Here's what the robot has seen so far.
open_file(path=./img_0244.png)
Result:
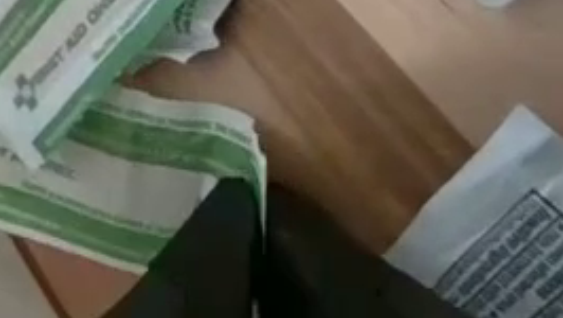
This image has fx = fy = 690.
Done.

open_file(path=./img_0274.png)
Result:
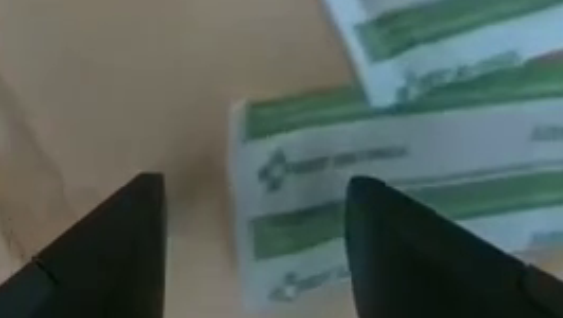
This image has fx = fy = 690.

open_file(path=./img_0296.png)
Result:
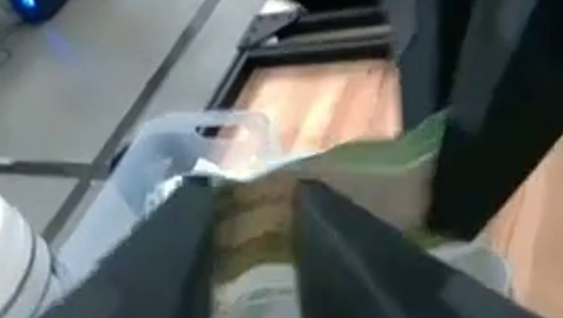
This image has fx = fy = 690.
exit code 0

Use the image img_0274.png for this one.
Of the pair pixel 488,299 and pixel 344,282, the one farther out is pixel 344,282.
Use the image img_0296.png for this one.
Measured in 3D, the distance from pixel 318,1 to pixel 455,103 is 11 cm.
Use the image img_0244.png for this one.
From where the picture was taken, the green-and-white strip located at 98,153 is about 12 cm away.
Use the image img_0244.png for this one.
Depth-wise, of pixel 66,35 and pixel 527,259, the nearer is pixel 527,259.
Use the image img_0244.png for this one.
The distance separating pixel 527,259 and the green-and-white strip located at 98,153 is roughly 7 cm.
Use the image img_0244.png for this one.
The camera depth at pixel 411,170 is 10 cm.
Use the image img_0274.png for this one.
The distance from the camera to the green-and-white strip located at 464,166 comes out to 12 cm.
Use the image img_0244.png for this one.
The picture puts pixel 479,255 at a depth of 9 cm.
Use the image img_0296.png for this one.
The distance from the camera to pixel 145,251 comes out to 8 cm.
